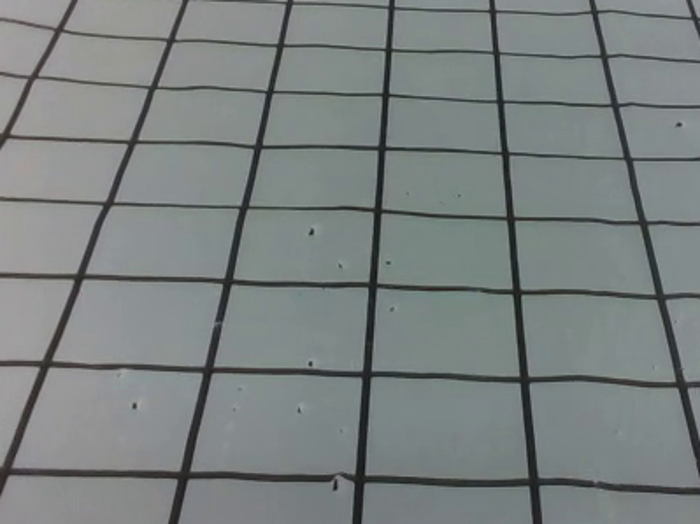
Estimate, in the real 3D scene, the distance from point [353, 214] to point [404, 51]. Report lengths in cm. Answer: 12.4 cm
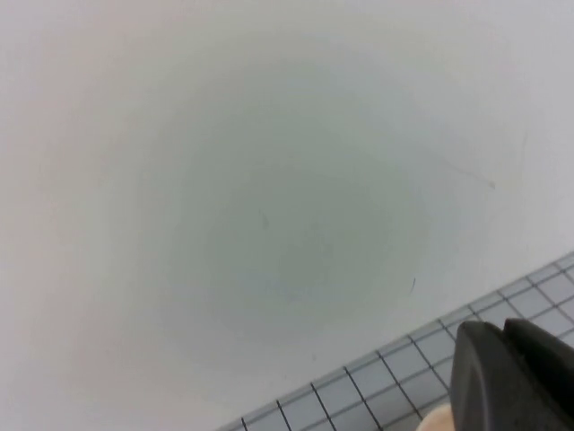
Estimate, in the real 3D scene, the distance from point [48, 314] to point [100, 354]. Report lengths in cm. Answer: 7.8 cm
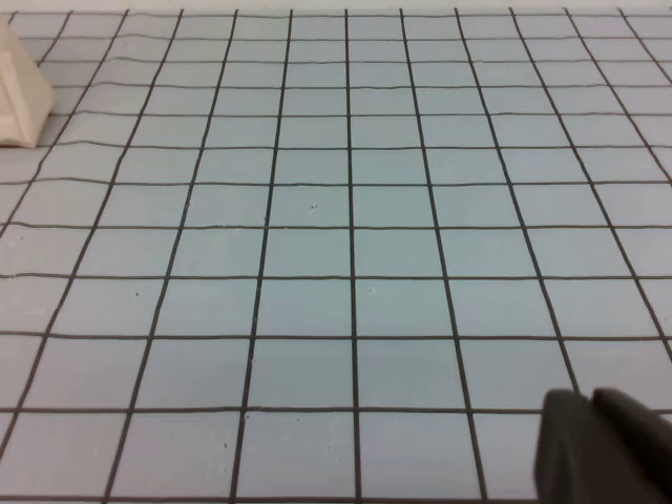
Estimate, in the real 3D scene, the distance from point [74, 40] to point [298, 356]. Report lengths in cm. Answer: 36.4 cm
